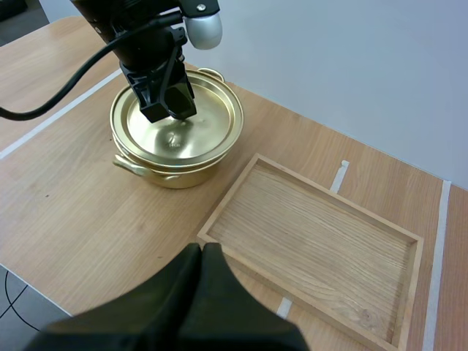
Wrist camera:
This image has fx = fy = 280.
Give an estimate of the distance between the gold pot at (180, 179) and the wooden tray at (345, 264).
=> 0.239 m
